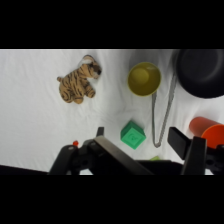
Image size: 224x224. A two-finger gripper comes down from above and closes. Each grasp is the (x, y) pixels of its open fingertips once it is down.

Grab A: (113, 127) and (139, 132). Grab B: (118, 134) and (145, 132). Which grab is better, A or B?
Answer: B

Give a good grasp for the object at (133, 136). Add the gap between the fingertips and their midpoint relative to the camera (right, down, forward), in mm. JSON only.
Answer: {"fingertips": [[118, 134], [145, 133]], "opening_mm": 90, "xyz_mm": [65, 69, 400]}

